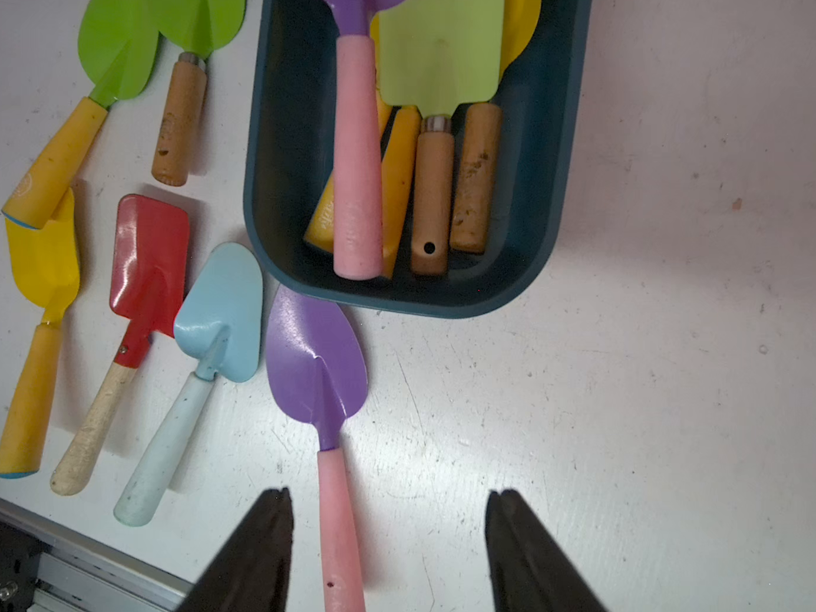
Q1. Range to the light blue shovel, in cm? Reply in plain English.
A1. Roughly 29 cm from the viewpoint.

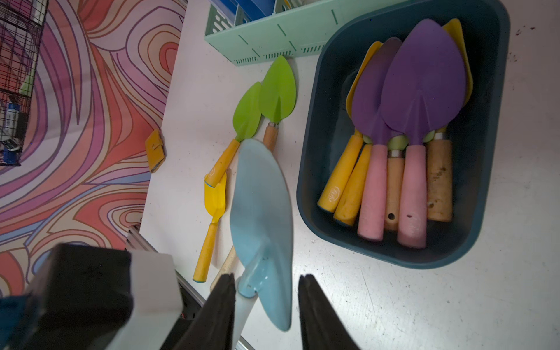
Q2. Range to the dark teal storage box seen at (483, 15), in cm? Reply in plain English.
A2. Roughly 18 cm from the viewpoint.

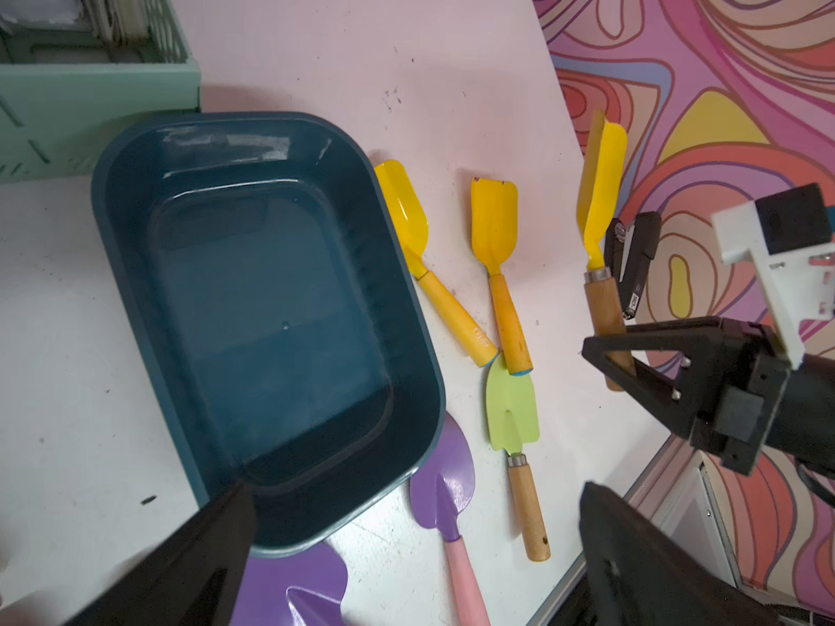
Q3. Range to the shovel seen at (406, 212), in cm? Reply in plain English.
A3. Roughly 33 cm from the viewpoint.

